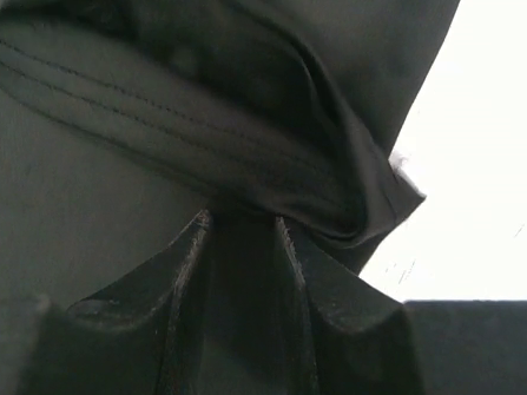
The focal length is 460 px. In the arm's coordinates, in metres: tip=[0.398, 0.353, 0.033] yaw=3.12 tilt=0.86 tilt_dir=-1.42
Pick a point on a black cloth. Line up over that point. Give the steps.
Black cloth: pixel (113, 54)
Where the gripper would land: (242, 220)
Offset right in the image ≈ -0.043 m
Offset up in the image ≈ 0.053 m
Image right, in the arm's axes = (cos(yaw), sin(yaw)) = (cos(3.12), sin(3.12)) = (-1.000, 0.022)
Image up, in the arm's axes = (-sin(yaw), cos(yaw)) = (-0.022, -1.000)
Move = offset right × image right + offset up × image up = -0.043 × (-1.000, 0.022) + 0.053 × (-0.022, -1.000) = (0.042, -0.054) m
New position = tip + move = (0.398, 0.353) + (0.042, -0.054) = (0.440, 0.299) m
Distance to move = √(0.042² + (-0.054)²) = 0.068 m
Lined up before moving (within 0.02 m)? 0.068 ≥ 0.02, so no
